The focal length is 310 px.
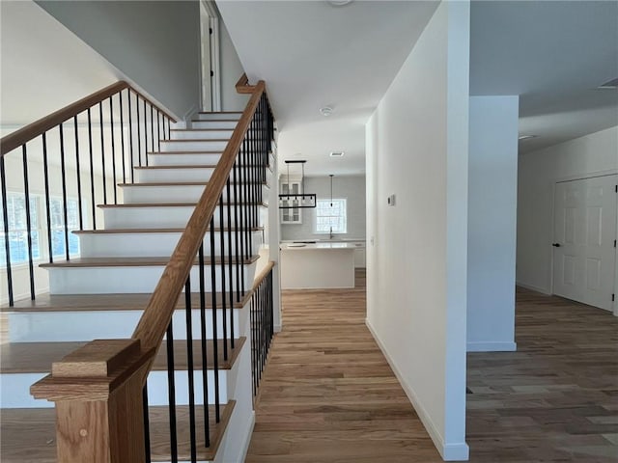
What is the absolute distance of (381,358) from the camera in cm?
310

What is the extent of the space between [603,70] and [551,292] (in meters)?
4.15

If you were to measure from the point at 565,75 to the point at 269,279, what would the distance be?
11.1 feet

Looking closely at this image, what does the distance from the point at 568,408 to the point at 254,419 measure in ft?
7.49

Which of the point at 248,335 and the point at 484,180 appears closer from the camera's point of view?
the point at 248,335

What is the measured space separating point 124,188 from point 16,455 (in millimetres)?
1929

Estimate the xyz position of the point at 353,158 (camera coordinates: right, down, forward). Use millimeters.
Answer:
(889, -1444, 6082)

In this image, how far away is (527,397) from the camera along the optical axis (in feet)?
7.83

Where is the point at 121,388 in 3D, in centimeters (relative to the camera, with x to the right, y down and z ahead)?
(-36, 30, 59)

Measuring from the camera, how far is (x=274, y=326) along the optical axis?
391 cm

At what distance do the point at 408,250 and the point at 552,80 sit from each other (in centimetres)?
205

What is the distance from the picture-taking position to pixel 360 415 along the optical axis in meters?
2.21

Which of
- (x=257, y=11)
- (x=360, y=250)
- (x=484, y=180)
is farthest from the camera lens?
(x=360, y=250)

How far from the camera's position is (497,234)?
318cm

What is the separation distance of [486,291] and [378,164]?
176 centimetres

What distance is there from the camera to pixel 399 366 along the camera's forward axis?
104 inches

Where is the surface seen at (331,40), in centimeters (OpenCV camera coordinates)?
(15, -127, 204)

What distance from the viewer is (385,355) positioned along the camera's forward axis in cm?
309

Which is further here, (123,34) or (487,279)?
(487,279)

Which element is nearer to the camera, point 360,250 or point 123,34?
point 123,34

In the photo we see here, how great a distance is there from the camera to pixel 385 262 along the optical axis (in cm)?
312

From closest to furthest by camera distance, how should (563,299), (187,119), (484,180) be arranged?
(484,180)
(187,119)
(563,299)

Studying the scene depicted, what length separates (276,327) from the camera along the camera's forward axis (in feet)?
12.8
